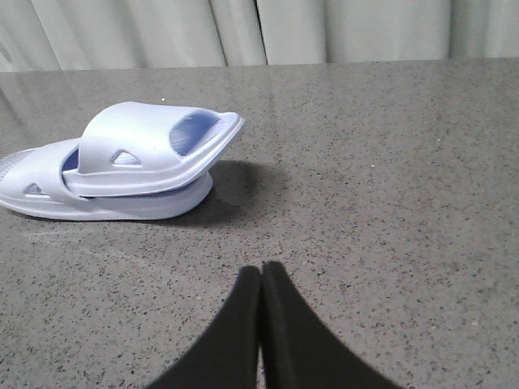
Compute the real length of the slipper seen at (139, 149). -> 0.123 m
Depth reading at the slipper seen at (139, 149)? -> 0.315 m
